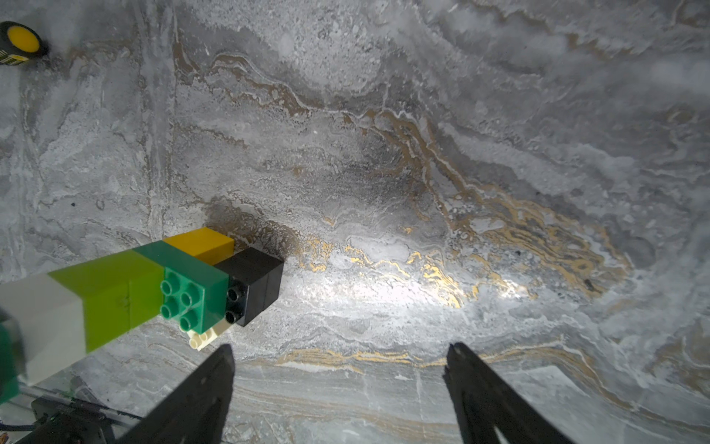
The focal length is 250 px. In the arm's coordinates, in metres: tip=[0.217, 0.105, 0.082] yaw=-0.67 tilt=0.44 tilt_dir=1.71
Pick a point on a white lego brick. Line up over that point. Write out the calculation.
White lego brick: pixel (57, 318)
Going straight down, the gripper lands at: (382, 280)
Gap right in the image ≈ -0.125 m
Gap up in the image ≈ 0.005 m, ignoring height (the point only appears below the landing spot because of the viewpoint)
Image right, in the arm's axes = (cos(yaw), sin(yaw)) = (cos(-0.67), sin(-0.67)) = (0.784, -0.621)
Image up, in the arm's axes = (-sin(yaw), cos(yaw)) = (0.621, 0.784)
Move = gap right * image right + gap up * image up = -0.125 * (0.784, -0.621) + 0.005 * (0.621, 0.784) = (-0.095, 0.082) m
New position = tip + move = (0.217, 0.105) + (-0.095, 0.082) = (0.122, 0.187) m
Distance to move = sqrt((-0.095)^2 + 0.082^2) = 0.125 m
Lined up before moving (within 0.02 m)? 0.125 >= 0.02, so no
